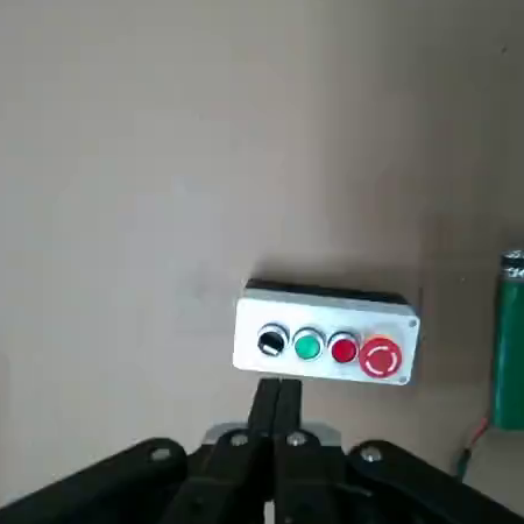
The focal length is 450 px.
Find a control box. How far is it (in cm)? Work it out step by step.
Pixel: (325, 346)
Edge pixels: (236, 323), (415, 346)
Span in the image = √((415 - 236)² + (346 - 323)²) = 180 px
Physical span ≈ 16.9 cm
Depth = focal length × physical span / span in the image = 450 × 16.9 / 180 = 42.2 cm
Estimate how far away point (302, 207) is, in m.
0.462
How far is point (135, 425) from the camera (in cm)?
51.6
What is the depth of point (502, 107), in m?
0.441
